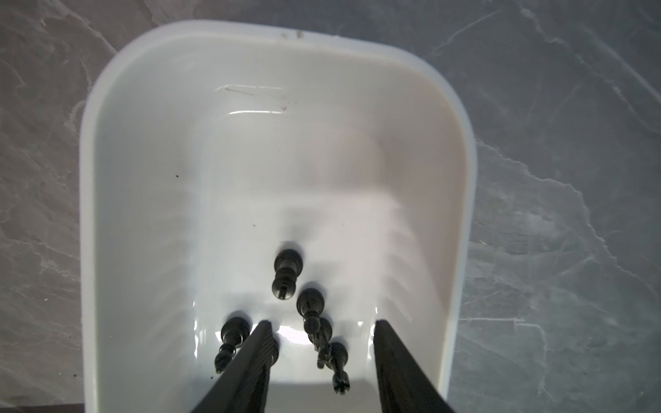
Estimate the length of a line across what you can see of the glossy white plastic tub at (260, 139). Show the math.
Actual span ≈ 16.3 cm
Opposite edges: (80, 216), (470, 216)
Span in the image = 470 − 80 = 390 px
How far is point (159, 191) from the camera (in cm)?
12.9
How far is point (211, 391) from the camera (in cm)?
6.1
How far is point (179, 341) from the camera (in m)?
0.16
